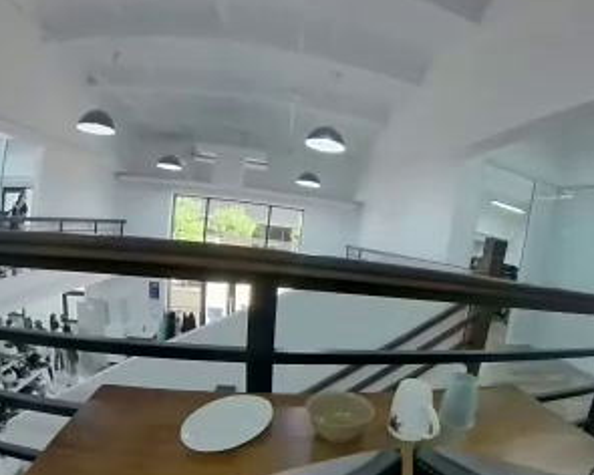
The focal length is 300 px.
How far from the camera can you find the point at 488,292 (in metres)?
0.660

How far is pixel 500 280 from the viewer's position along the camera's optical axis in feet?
2.215

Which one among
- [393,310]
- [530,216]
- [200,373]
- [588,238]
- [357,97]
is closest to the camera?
[200,373]

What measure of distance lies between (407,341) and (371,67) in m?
3.021

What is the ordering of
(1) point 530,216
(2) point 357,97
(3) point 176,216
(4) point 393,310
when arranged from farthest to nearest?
1. (3) point 176,216
2. (2) point 357,97
3. (1) point 530,216
4. (4) point 393,310

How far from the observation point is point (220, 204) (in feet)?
17.116

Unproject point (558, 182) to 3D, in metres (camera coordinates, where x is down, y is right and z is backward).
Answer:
(-0.919, 3.244, -3.020)

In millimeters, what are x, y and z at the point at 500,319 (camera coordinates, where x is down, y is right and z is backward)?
(927, 2417, -3005)

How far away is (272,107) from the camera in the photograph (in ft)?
13.966

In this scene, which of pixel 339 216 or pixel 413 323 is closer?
pixel 413 323

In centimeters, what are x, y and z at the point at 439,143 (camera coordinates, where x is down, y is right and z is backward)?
(-100.9, 137.0, -286.7)

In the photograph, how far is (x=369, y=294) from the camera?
649 mm

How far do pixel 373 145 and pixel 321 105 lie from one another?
3.681 feet

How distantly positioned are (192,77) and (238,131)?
119.9 centimetres

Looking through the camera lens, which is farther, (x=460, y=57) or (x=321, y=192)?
(x=321, y=192)

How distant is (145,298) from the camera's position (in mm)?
4660

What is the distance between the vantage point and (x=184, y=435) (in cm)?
40.6

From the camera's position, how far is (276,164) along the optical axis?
5192 mm

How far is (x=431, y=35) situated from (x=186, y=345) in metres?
3.485

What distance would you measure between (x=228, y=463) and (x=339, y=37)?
3.630 meters

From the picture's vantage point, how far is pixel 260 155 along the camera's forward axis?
504.0cm

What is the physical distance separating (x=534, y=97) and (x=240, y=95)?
340.5 cm
